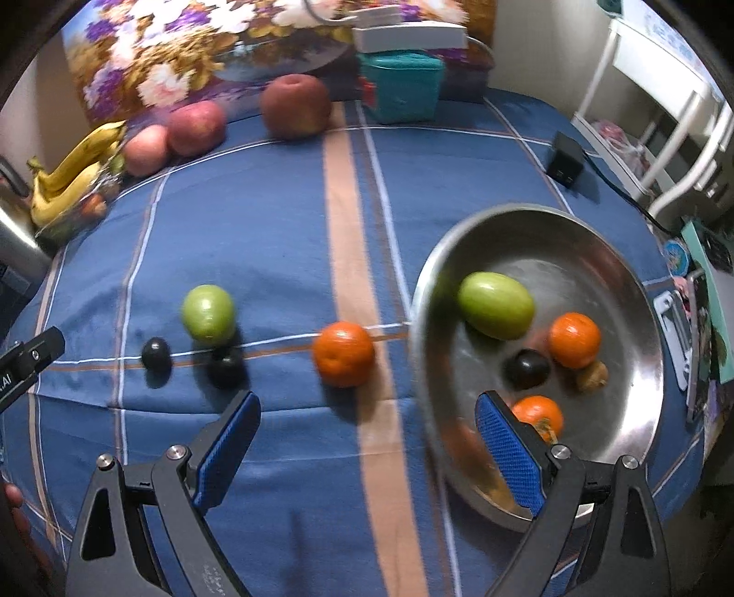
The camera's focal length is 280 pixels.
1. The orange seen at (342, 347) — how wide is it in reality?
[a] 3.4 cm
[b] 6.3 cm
[a] 3.4 cm
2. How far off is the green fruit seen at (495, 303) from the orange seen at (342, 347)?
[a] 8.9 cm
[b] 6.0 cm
[a] 8.9 cm
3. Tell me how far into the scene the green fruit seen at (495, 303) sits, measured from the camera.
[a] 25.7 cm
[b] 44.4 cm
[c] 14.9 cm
[c] 14.9 cm
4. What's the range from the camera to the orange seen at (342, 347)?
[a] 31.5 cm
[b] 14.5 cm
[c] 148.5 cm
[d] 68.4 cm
[b] 14.5 cm
